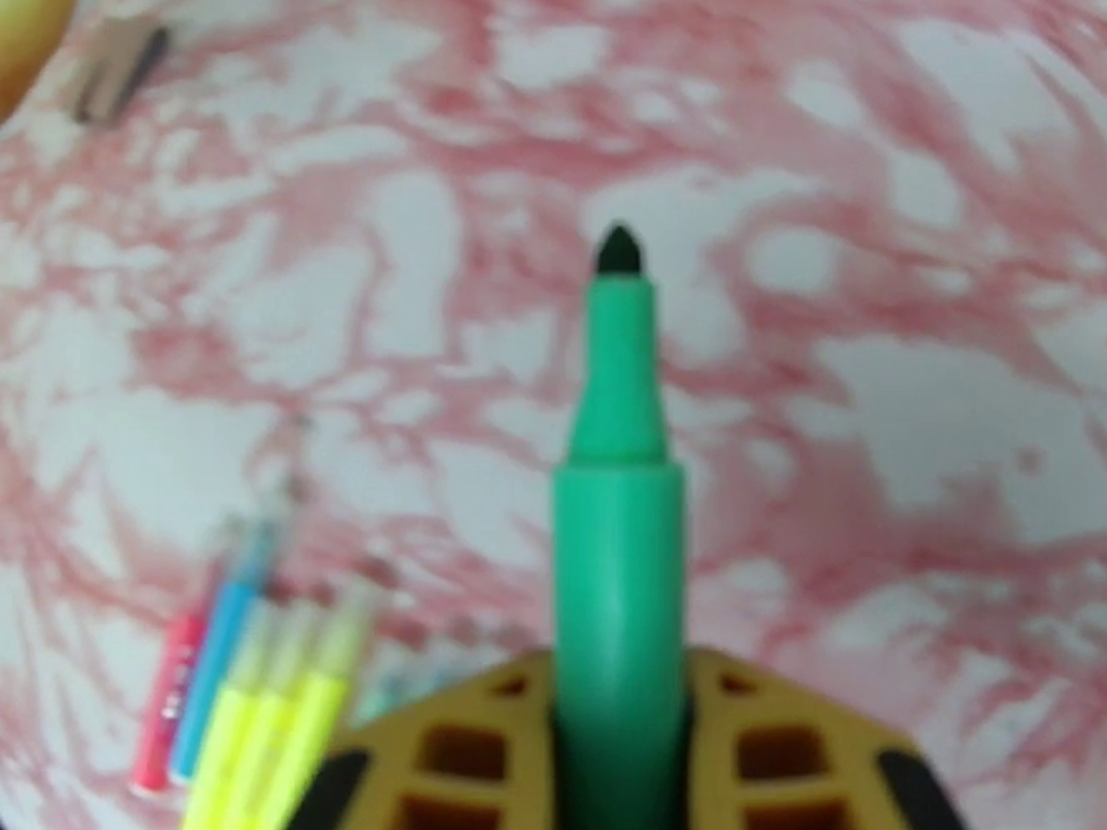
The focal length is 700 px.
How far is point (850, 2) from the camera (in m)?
0.261
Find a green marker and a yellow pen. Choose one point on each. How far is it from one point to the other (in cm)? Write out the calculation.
Green marker: pixel (619, 554), depth ≈ 6.8 cm
Yellow pen: pixel (234, 710), depth ≈ 18.8 cm
Offset across the image ≈ 17.6 cm
Depth offset = 18.8 - 6.8 = 12.0 cm
Total distance = sqrt(offset across the image^2 + depth offset^2) = sqrt(17.6^2 + 12.0^2) = 21.3 cm
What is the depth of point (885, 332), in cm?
21.4
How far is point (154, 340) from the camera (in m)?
0.259
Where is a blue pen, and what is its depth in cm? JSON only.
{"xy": [258, 551], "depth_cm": 21.4}
